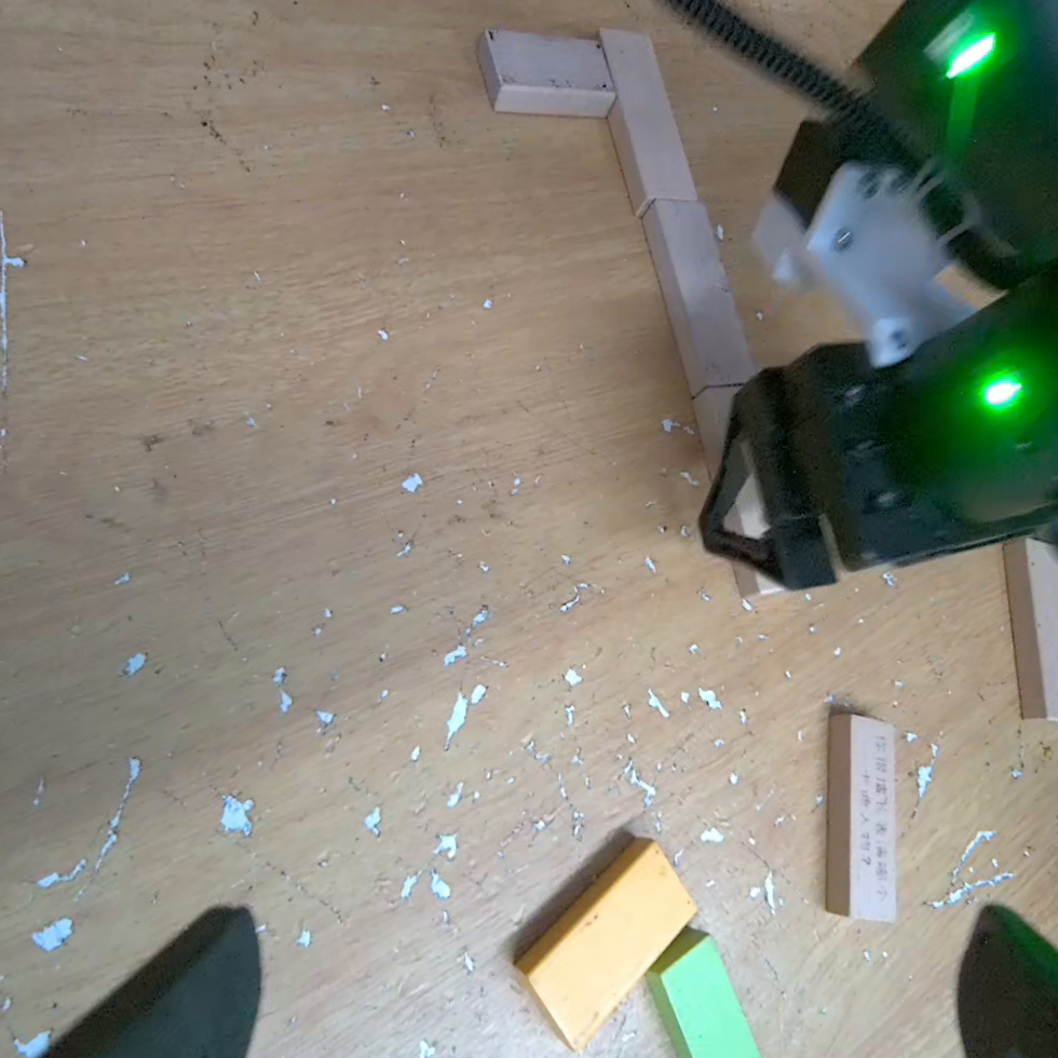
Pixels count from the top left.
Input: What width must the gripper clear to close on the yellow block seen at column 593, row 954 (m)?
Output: Approximately 0.033 metres
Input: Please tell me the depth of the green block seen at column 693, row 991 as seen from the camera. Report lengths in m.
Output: Approximately 0.254 metres
